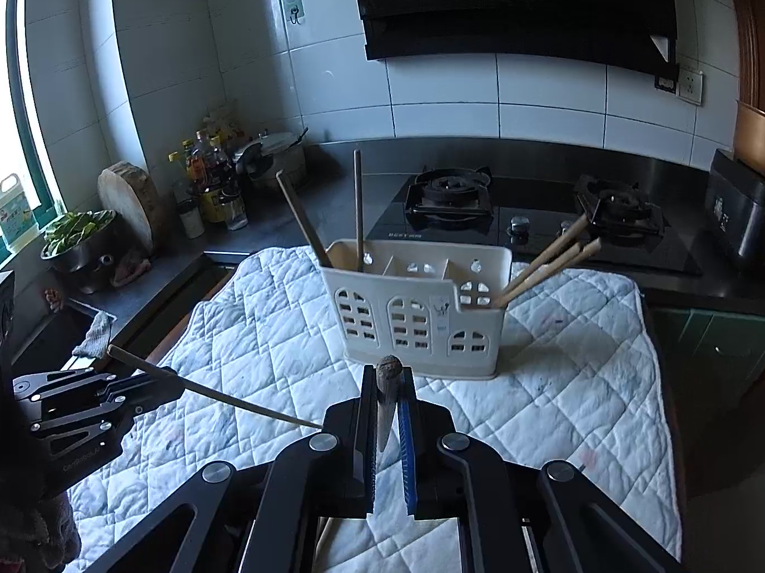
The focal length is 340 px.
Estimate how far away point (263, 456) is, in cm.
32.6
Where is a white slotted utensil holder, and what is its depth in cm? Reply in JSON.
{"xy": [418, 300], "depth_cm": 32.7}
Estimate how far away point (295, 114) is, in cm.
105.6
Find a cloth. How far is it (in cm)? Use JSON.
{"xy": [576, 388], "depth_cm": 34.1}
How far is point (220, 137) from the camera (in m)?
1.029
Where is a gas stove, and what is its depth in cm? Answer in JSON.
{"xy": [440, 205], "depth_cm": 78.0}
